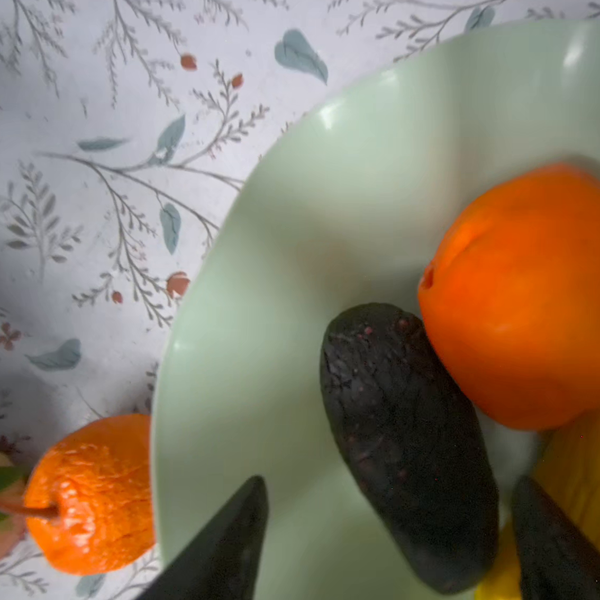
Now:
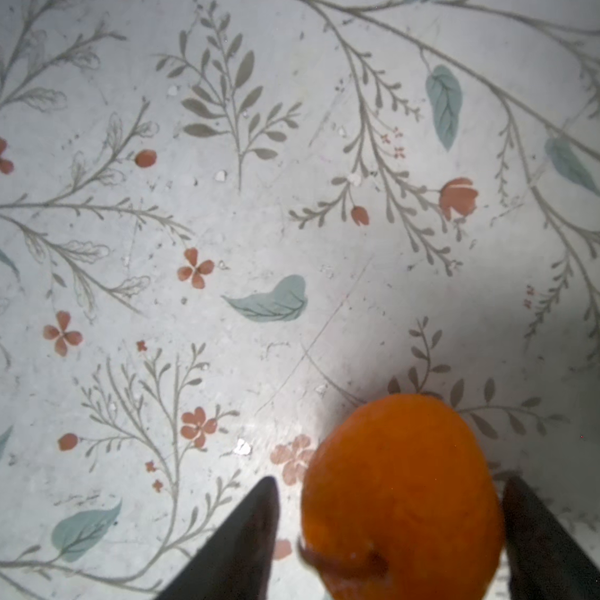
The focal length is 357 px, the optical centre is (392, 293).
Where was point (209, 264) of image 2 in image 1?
[17, 333]
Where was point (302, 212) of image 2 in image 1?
[80, 296]
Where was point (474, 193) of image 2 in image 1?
[187, 280]
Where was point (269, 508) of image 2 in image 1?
on the gripper
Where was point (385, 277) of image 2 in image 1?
[131, 337]
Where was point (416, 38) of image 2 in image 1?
[154, 187]
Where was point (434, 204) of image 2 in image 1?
[162, 288]
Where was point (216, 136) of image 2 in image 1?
[28, 248]
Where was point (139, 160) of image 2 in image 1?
out of view
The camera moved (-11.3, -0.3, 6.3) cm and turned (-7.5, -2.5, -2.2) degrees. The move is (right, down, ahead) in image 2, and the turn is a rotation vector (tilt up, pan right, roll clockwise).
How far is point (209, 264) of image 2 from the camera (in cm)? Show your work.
Match in image 1: (17, 333)
Lens distortion: small
Without the rotation = (17, 333) rotated by (7.5, 2.5, 2.2) degrees = (49, 272)
Disparity in x = 49 − 209 = -160 px
Pixels from centre = 49 − 392 = -343 px
Depth = (focal length × move right − pixels from centre × move ahead) / disparity = (357 × (-11.3) − (-343) × 6.3) / (-160) = (-4034.1 − (-2160.9)) / (-160) = -1873.2 / (-160) = 11.7 cm
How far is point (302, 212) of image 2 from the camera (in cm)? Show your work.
Match in image 1: (80, 296)
Lens distortion: small
Without the rotation = (80, 296) rotated by (7.5, 2.5, 2.2) degrees = (105, 238)
Disparity in x = 105 − 302 = -197 px
Pixels from centre = 105 − 392 = -287 px
Depth = (focal length × move right − pixels from centre × move ahead) / disparity = (357 × (-11.3) − (-287) × 6.3) / (-197) = (-4034.1 − (-1808.1)) / (-197) = -2226 / (-197) = 11.3 cm
